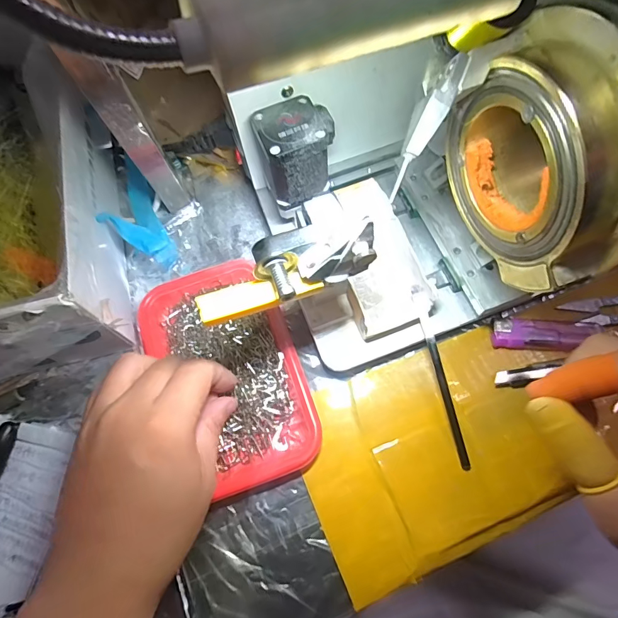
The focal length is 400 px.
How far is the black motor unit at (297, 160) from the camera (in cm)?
28.1
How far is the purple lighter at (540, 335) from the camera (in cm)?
30.0
